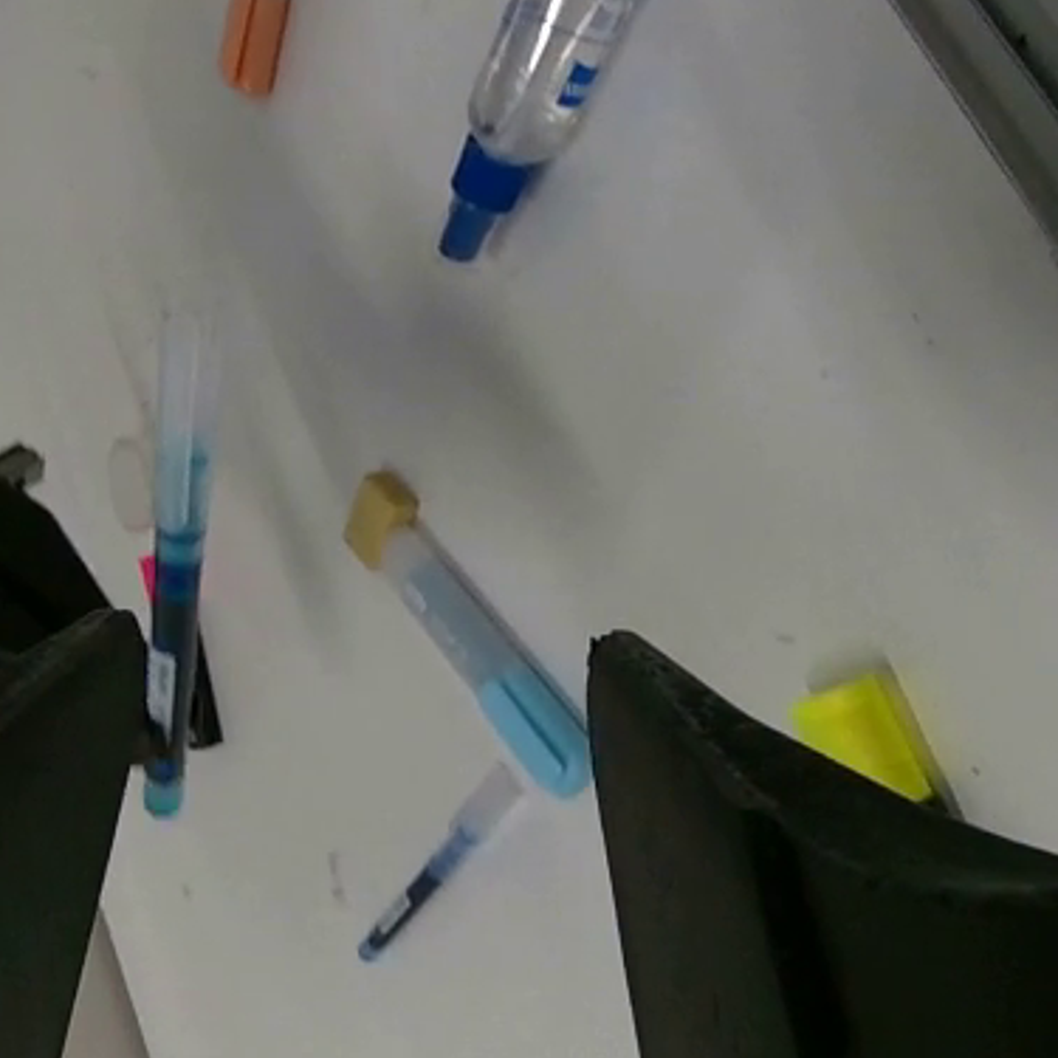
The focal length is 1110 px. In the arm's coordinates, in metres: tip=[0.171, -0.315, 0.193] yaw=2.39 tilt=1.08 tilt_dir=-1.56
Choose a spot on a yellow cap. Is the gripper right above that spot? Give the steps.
Yellow cap: pixel (859, 720)
Spot straight below the gripper: (992, 515)
Error right in the picture ≈ -0.022 m
Error up in the picture ≈ -0.054 m
Picture right, in the arm's axes = (cos(yaw), sin(yaw)) = (cos(2.39), sin(2.39)) = (-0.731, 0.683)
Picture up, in the arm's axes = (-sin(yaw), cos(yaw)) = (-0.683, -0.731)
Move = error right × picture right + error up × picture up = -0.022 × (-0.731, 0.683) + (-0.054) × (-0.683, -0.731) = (0.053, 0.024) m
Target = tip + move = (0.171, -0.315) + (0.053, 0.024) = (0.224, -0.291) m
Distance to move = √(0.053² + 0.024²) = 0.058 m
Lined up (within 0.02 m)? 0.058 ≥ 0.02, so no
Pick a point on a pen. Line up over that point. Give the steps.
Pen: pixel (489, 805)
Spot straight below the gripper: (992, 515)
Error right in the picture ≈ -0.169 m
Error up in the picture ≈ -0.134 m
Picture right, in the arm's axes = (cos(yaw), sin(yaw)) = (cos(2.39), sin(2.39)) = (-0.731, 0.683)
Picture up, in the arm's axes = (-sin(yaw), cos(yaw)) = (-0.683, -0.731)
Move = error right × picture right + error up × picture up = -0.169 × (-0.731, 0.683) + (-0.134) × (-0.683, -0.731) = (0.215, -0.017) m
Target = tip + move = (0.171, -0.315) + (0.215, -0.017) = (0.386, -0.332) m
Distance to move = √(0.215² + (-0.017)²) = 0.216 m
Lined up already (within 0.02 m)? 0.216 ≥ 0.02, so no
